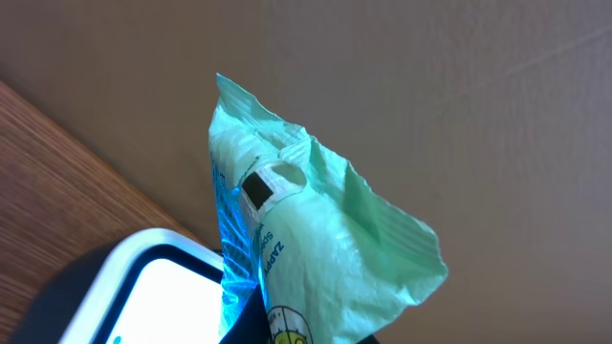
From the viewpoint of this photo, pixel (x=322, y=295) is 61 mm away.
The vector from pixel (x=416, y=27) to pixel (x=189, y=103) has a length of 144 mm.
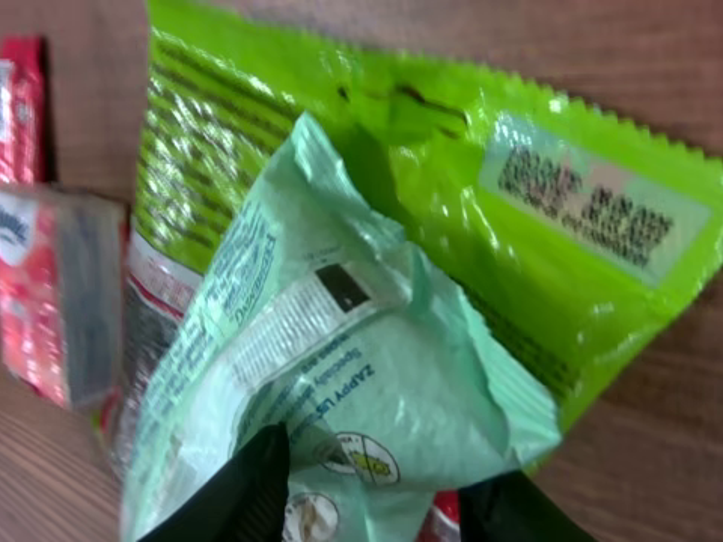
From the viewpoint of this photo, pixel (x=439, y=304) is 84 mm away.
The vector from pixel (x=121, y=175) to pixel (x=387, y=307) has a length of 141 mm.
